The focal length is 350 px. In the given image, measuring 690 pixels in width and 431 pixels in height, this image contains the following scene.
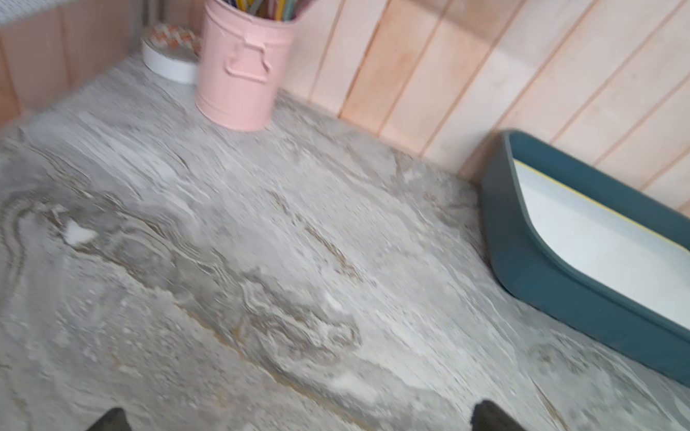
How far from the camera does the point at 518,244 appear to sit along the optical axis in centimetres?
35.9

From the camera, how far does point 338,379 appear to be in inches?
9.66

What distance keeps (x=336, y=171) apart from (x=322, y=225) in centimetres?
8.4

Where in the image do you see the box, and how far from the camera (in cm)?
(587, 303), 34.9 cm

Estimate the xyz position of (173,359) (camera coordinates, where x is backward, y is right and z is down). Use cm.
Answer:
(-20.6, -10.9, 8.5)

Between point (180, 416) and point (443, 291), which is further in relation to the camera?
point (443, 291)

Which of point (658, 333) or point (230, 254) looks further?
point (658, 333)

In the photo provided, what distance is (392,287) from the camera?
0.322 meters

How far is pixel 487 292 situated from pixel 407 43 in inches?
11.13

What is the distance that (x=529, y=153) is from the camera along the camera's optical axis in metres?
0.506

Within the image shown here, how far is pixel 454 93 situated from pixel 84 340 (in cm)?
46.0

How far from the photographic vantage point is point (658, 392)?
38.2 cm

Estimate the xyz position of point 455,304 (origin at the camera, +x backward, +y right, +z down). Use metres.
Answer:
(-0.340, 0.101, 0.079)

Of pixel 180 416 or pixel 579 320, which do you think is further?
pixel 579 320

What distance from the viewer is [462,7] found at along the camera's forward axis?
0.409m

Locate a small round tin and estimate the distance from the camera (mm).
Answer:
[170,57], 374 mm

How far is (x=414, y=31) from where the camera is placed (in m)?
0.425

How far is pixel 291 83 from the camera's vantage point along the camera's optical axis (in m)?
0.468

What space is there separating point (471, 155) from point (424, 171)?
94 millimetres
